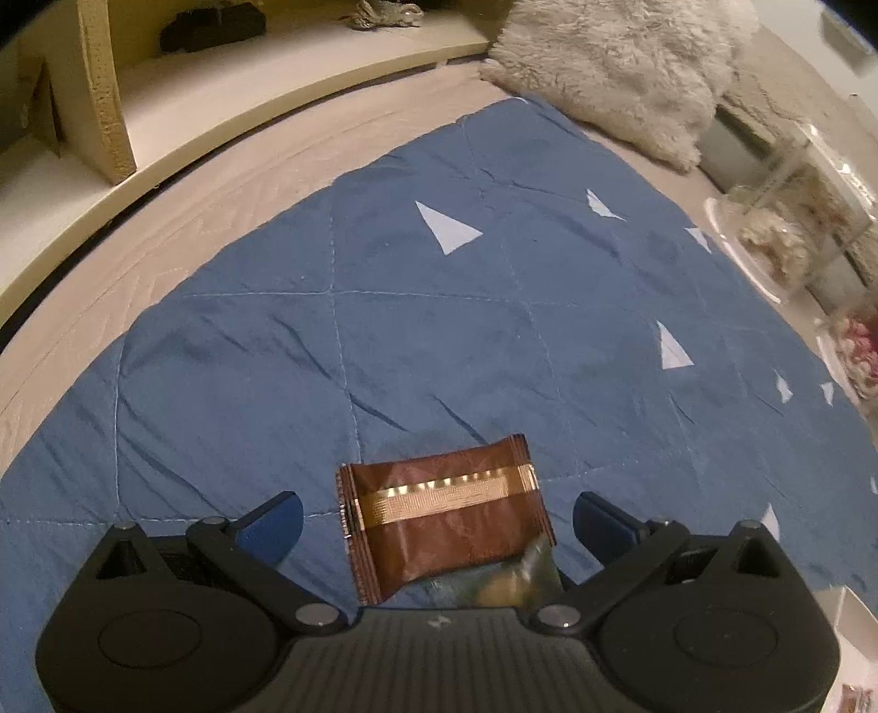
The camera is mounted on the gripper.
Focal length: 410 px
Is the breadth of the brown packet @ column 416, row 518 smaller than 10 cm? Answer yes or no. Yes
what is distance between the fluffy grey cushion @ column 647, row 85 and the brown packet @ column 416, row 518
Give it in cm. About 52.0 cm
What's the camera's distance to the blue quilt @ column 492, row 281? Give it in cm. About 22.5 cm
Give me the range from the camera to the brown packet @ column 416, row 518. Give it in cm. About 15.4 cm
